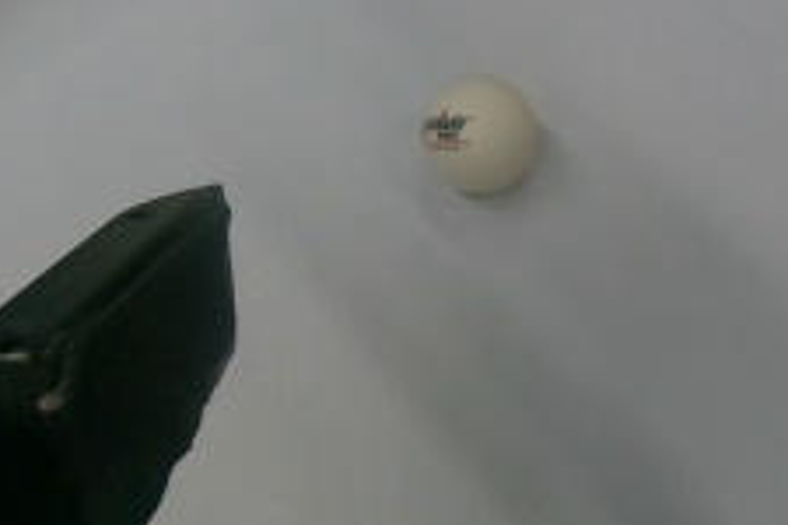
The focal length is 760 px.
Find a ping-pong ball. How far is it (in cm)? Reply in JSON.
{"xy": [481, 138], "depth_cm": 24.2}
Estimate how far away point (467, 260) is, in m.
0.264
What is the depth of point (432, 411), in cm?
24.2
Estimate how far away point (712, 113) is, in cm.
29.3
